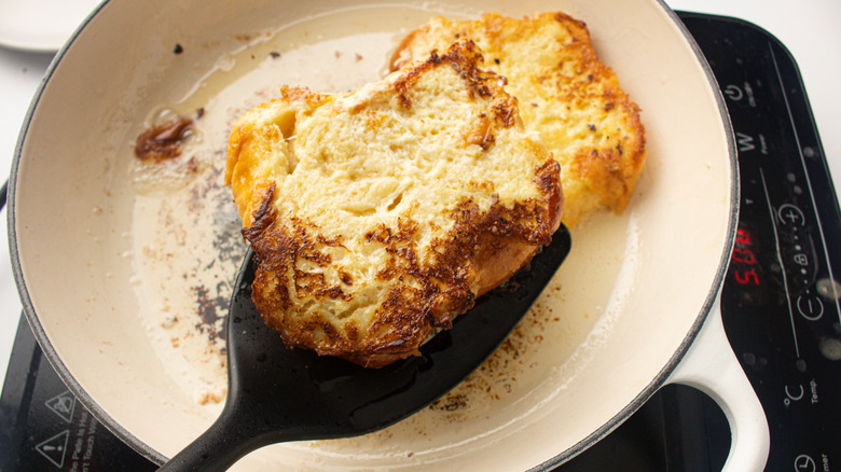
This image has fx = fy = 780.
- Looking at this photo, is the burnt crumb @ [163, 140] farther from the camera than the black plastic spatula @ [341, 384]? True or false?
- True
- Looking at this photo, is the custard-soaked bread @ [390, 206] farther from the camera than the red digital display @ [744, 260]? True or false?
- False
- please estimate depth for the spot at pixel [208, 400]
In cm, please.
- 30.7 cm
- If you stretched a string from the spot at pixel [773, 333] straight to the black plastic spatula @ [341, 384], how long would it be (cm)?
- 17.1 cm
